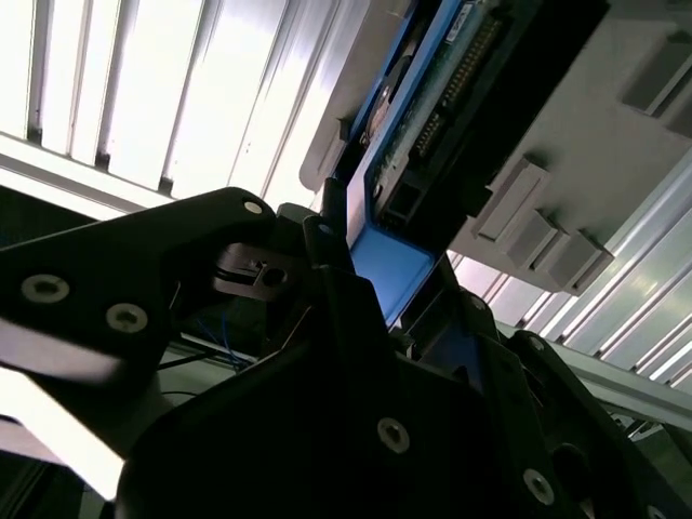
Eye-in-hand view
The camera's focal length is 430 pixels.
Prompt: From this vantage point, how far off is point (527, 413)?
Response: about 8.2 cm

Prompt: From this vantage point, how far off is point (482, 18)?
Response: about 10.0 cm

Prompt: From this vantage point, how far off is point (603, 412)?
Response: about 9.9 cm

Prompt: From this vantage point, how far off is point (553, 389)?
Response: about 10.6 cm

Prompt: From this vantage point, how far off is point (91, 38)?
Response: about 22.9 cm

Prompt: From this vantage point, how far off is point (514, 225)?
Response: about 27.0 cm

